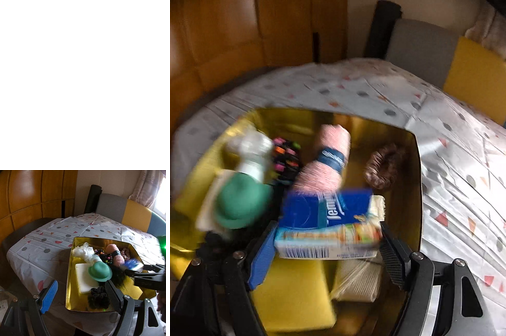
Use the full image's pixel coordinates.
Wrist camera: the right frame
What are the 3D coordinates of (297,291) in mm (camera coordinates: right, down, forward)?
(-32, 101, 98)

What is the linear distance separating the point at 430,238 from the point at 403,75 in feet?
2.02

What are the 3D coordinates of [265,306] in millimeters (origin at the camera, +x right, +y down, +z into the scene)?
(-59, 115, 84)

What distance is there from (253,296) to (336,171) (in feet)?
0.49

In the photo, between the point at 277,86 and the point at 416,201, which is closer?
the point at 416,201

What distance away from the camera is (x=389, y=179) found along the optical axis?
192mm

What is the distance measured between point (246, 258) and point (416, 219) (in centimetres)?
13.5

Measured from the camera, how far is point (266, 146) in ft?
0.68

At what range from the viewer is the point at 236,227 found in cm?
12.5

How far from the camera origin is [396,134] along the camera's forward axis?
0.22 meters

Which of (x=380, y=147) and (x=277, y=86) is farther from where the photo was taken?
(x=277, y=86)

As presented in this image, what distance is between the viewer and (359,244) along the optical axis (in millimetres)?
92

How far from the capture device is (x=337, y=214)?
0.10 m

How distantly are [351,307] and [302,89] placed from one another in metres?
0.47

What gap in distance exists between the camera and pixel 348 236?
0.10m

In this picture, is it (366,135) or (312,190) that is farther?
(366,135)

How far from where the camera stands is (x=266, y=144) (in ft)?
0.68
